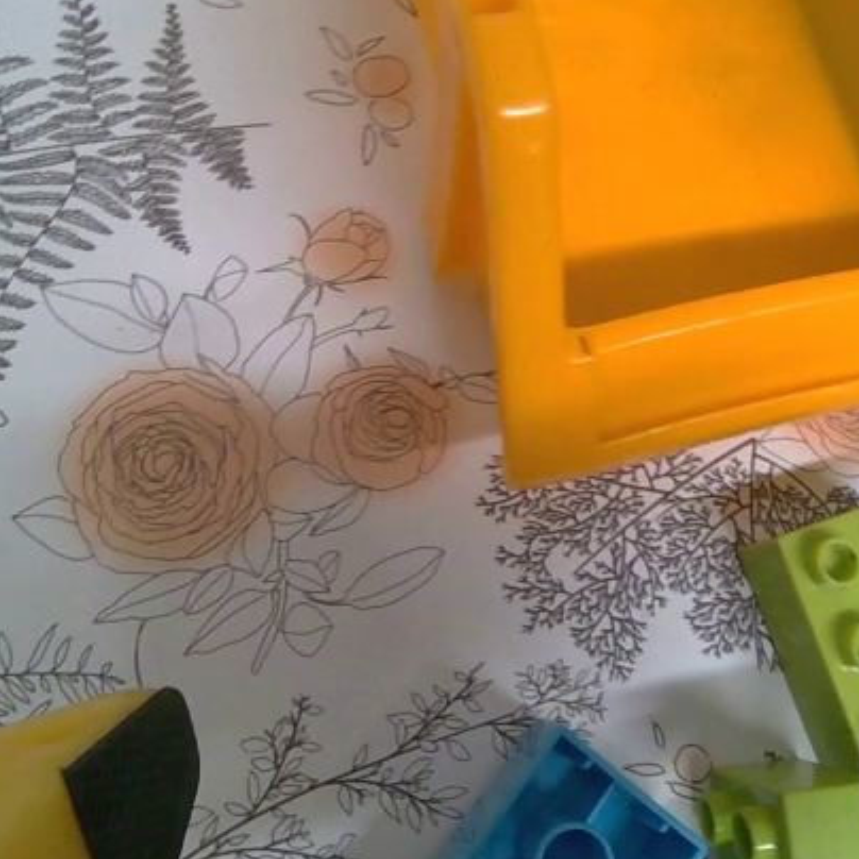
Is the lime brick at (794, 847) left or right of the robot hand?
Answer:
right
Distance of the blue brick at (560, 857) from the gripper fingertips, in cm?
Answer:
about 5.6 cm
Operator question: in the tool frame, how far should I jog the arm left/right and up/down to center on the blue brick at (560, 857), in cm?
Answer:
0.6 cm right; 5.2 cm down
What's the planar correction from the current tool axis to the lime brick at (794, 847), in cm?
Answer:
4.2 cm right; 4.4 cm down
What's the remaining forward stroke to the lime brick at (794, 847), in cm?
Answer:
about 1.7 cm
